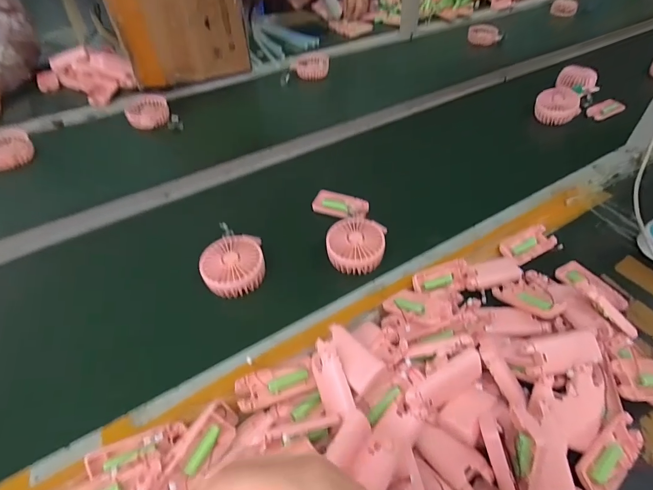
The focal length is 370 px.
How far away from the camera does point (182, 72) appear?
93.1 centimetres

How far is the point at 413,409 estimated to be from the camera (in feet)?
1.229

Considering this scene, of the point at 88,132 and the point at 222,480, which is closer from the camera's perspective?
the point at 222,480

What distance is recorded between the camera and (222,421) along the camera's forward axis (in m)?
0.424

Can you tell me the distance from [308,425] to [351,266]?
0.744 feet

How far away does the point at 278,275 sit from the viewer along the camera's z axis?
26.12 inches

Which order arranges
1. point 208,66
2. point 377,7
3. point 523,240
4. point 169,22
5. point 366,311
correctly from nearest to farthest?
point 366,311 < point 523,240 < point 169,22 < point 208,66 < point 377,7

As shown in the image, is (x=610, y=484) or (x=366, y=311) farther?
(x=366, y=311)

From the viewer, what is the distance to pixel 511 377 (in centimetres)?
40.8

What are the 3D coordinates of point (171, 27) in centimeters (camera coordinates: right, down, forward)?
(-33.9, -48.1, 85.3)

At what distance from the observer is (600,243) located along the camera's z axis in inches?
22.32

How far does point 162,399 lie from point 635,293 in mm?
663

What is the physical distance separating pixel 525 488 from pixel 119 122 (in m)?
0.967

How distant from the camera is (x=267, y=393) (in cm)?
44.3

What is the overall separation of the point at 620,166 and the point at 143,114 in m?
0.991

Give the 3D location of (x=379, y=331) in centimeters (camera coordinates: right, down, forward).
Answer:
(6.6, 10.6, 45.4)

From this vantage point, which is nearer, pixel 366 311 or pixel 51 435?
pixel 366 311

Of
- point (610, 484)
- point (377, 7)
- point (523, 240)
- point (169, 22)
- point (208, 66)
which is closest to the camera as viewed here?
point (610, 484)

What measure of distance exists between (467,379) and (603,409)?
155mm

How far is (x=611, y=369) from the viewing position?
40.6cm

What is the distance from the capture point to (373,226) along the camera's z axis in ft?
1.888

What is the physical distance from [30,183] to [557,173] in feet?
3.913

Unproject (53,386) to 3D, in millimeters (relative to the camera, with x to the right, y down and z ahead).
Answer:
(-435, 226, 635)
